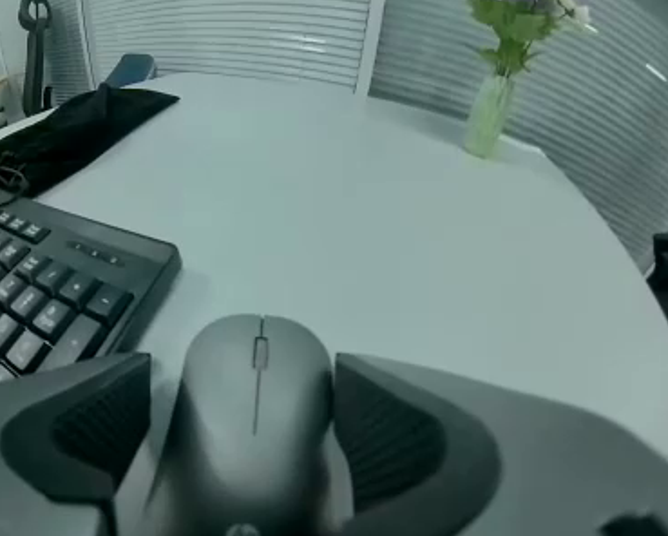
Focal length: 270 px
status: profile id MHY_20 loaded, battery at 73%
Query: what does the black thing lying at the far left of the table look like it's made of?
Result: it looks like it's made of soft fabric.
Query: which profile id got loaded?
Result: MHY_20
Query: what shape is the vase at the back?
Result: tall and narrow
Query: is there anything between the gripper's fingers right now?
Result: yes, there's a computer mouse between them.
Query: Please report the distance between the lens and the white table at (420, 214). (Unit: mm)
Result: 245 mm
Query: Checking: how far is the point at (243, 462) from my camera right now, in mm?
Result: 67 mm
